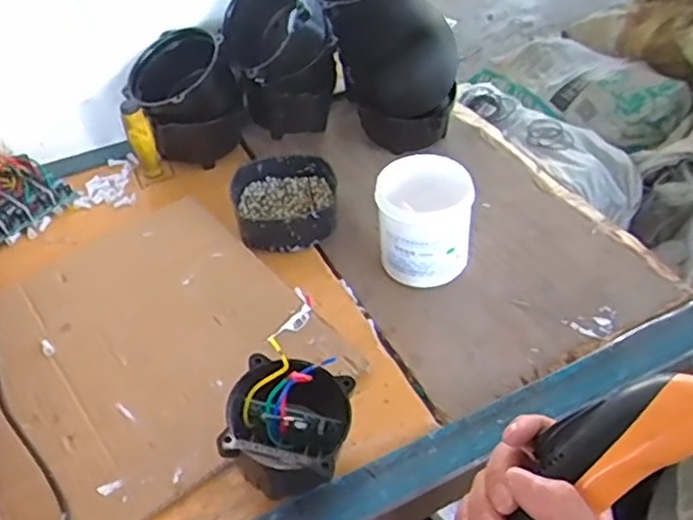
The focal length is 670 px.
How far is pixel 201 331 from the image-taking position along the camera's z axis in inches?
26.20

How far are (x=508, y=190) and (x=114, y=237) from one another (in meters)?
0.48

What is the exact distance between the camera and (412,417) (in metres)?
0.60

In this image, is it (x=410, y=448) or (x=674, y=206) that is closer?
(x=410, y=448)

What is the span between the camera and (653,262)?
733 mm

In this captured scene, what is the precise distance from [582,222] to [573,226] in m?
0.01

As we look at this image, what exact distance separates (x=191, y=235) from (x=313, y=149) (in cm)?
25.8

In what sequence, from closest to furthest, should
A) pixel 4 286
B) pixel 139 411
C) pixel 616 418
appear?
pixel 616 418 → pixel 139 411 → pixel 4 286

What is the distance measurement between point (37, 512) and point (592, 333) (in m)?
0.53

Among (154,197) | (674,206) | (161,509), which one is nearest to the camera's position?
(161,509)

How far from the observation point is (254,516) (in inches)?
21.40

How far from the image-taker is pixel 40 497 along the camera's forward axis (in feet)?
1.77

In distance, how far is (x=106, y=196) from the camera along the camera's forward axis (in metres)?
0.86

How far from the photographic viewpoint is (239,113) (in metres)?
0.93

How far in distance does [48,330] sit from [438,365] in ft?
1.30

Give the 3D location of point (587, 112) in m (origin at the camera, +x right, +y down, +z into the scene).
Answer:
(0.812, -0.496, 2.255)

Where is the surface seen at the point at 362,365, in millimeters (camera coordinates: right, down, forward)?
(15, 99, 630)

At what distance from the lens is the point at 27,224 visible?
0.82 metres

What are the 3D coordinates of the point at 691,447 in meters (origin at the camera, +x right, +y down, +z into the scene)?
(0.176, 0.096, 0.342)

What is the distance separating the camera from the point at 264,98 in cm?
88.9

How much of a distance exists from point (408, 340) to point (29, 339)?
0.38 metres

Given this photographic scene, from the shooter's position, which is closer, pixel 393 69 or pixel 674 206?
pixel 393 69

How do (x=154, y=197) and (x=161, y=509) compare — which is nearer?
(x=161, y=509)
